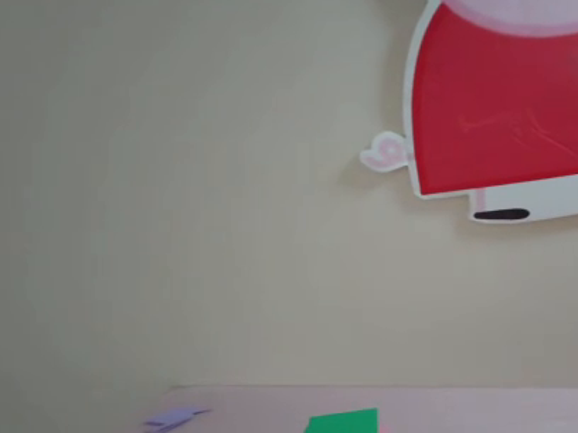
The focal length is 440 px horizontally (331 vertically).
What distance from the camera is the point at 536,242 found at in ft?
1.347

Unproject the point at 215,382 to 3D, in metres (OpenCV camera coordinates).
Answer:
(-0.104, 0.302, 0.639)

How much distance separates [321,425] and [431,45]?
542 millimetres

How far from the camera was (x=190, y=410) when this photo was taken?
61.7 cm

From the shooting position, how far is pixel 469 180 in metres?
0.415

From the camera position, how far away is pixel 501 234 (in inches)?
16.69

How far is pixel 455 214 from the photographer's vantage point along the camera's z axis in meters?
0.437

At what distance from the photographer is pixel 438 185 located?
0.432 metres

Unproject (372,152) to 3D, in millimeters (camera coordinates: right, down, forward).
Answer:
(79, -81, 446)

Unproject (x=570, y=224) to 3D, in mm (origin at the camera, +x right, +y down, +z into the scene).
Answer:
(270, 1, 392)

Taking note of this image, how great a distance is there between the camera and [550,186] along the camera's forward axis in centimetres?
38.6

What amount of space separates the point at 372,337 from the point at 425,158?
293 millimetres

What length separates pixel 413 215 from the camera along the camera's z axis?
1.496 ft

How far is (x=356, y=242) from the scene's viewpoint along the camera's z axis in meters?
0.495
